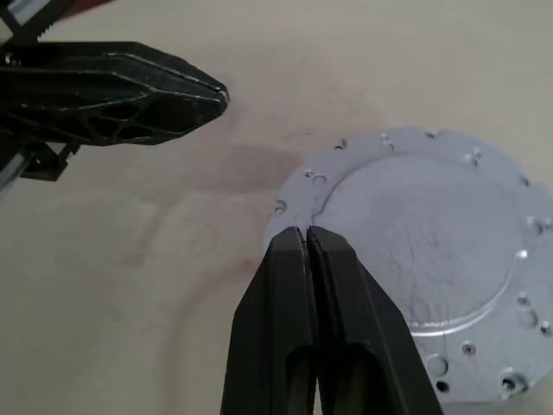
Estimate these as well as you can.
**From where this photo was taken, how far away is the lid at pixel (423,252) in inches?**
3.9 inches

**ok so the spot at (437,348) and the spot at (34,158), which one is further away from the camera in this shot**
The spot at (34,158)

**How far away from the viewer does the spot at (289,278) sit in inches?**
2.7 inches

